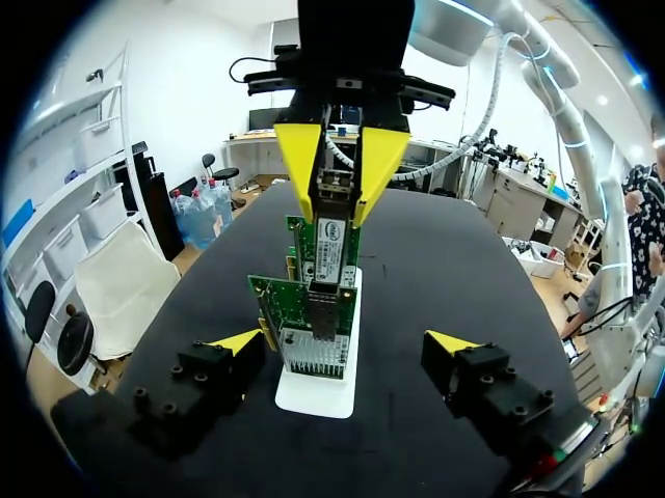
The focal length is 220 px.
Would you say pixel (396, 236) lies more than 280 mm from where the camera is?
Yes.

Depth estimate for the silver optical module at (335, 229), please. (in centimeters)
It's 10.8 cm away.

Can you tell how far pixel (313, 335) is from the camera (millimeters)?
137 mm or so.

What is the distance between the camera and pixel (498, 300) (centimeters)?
About 30.7 cm from the camera.

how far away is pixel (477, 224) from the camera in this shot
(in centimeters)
Around 52.9 cm.

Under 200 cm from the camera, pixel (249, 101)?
No.

